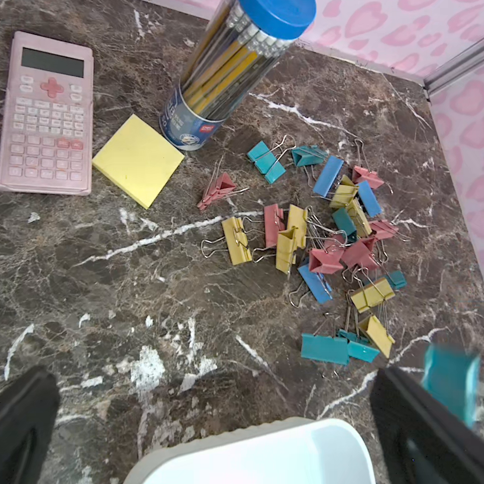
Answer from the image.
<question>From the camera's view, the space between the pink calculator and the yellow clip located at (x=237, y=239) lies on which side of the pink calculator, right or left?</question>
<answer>right</answer>
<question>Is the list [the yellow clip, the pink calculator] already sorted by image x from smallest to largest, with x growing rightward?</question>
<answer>no</answer>
